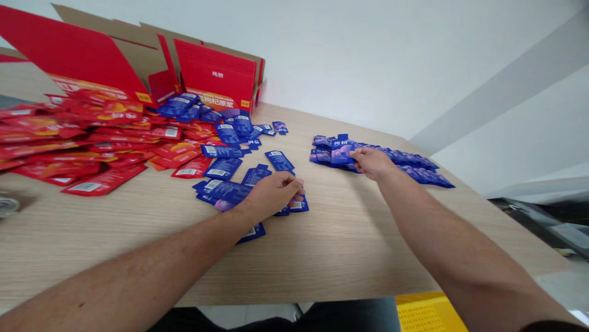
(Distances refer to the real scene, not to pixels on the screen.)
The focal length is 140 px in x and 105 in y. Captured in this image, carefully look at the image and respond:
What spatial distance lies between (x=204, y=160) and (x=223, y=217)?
250 mm

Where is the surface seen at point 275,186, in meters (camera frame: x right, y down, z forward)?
(-0.029, 0.045, 0.247)

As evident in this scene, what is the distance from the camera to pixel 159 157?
13.30 inches

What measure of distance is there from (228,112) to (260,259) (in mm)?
609

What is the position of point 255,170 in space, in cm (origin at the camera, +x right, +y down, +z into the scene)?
(-10.2, 1.5, 40.3)

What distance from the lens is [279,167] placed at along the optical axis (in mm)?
435

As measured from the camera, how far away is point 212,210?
0.283 meters

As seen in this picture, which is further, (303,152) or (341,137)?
(303,152)

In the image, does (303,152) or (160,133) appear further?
(303,152)

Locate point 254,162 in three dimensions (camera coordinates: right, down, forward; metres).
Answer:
(-0.115, -0.016, 0.434)

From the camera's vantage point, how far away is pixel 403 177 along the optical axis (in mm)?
292

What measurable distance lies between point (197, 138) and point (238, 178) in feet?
0.644

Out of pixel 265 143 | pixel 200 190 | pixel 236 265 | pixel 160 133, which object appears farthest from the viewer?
pixel 265 143

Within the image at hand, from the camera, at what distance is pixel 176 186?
311 mm

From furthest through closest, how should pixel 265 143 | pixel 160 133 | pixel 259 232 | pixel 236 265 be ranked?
1. pixel 265 143
2. pixel 160 133
3. pixel 259 232
4. pixel 236 265

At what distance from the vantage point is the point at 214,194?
0.989 ft

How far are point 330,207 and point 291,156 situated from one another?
255 mm

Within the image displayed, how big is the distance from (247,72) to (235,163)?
1.238ft

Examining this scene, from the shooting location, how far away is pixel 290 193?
24.7 cm

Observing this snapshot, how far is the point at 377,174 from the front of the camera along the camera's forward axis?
32.9 centimetres

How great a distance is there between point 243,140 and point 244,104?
192mm

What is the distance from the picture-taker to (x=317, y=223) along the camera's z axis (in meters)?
0.319

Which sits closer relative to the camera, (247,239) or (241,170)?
(247,239)
